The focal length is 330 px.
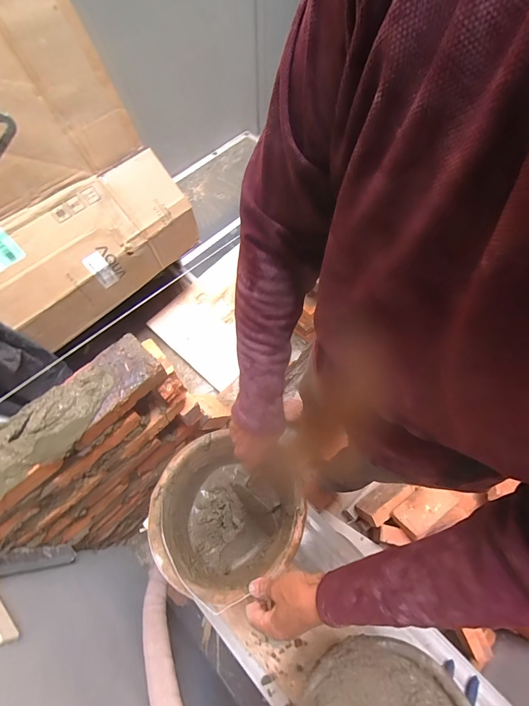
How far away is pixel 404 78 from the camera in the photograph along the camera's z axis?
0.527 feet

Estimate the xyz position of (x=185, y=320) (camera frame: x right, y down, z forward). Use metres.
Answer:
(-0.324, -0.134, 1.331)

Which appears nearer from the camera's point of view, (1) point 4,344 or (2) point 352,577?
(2) point 352,577

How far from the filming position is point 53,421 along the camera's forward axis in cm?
49.2

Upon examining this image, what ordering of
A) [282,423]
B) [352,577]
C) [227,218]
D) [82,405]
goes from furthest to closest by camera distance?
[227,218] > [82,405] > [282,423] > [352,577]

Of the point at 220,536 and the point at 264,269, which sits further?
the point at 220,536

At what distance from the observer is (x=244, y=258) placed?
0.344m

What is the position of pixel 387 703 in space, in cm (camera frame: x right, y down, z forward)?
(16.1, 46.0, 42.8)

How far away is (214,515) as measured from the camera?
62.6 centimetres

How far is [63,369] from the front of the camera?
3.408 feet

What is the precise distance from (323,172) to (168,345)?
1.123 metres

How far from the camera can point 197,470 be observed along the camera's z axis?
60.6 centimetres

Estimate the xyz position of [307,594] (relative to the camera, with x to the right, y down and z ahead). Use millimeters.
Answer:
(51, 284, 383)

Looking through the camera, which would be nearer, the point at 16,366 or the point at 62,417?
the point at 62,417

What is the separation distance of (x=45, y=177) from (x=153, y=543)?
2.916 feet

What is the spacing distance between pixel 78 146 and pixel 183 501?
922mm

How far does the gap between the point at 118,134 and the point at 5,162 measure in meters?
0.320

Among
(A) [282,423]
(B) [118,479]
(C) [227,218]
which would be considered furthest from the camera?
(C) [227,218]

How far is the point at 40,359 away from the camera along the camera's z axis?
96.7 centimetres

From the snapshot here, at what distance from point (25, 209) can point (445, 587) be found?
109.0 centimetres

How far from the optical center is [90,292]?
0.962m

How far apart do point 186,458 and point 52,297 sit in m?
0.641

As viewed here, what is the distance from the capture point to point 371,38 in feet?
0.549
